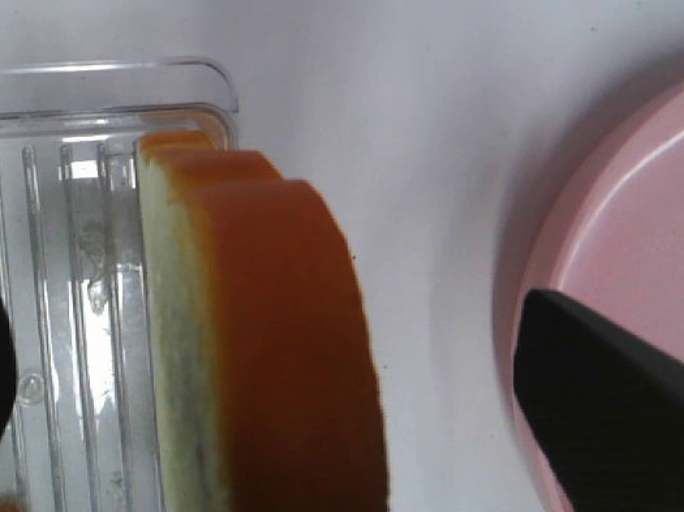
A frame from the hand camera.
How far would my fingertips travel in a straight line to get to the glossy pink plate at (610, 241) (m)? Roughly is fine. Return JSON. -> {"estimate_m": 0.15}
